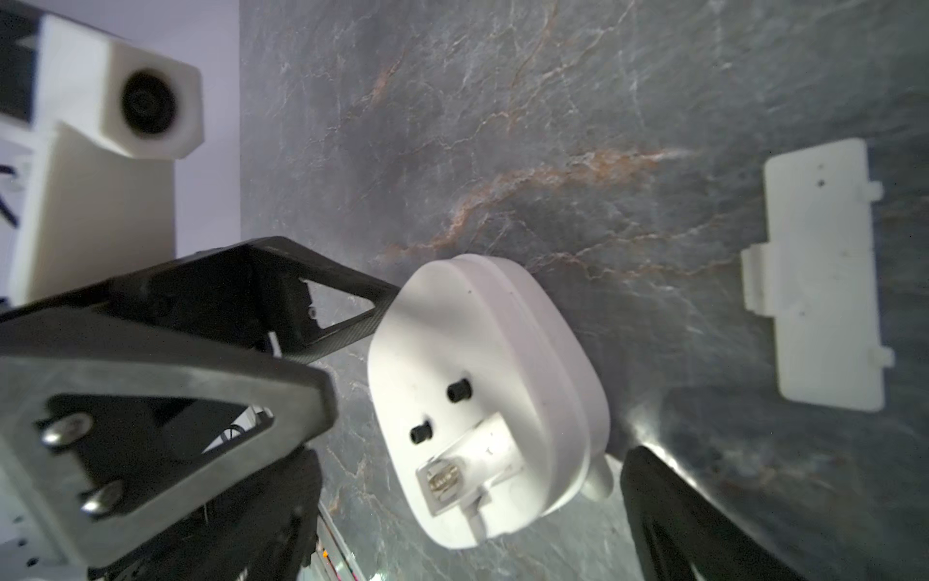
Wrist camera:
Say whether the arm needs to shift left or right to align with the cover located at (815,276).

right

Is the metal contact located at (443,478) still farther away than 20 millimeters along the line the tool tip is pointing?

no

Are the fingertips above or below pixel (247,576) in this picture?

above

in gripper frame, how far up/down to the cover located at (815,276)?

54 millimeters up

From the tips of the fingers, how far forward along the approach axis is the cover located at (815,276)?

9 millimeters

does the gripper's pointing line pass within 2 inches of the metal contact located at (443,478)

yes

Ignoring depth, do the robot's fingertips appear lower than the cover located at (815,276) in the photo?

yes

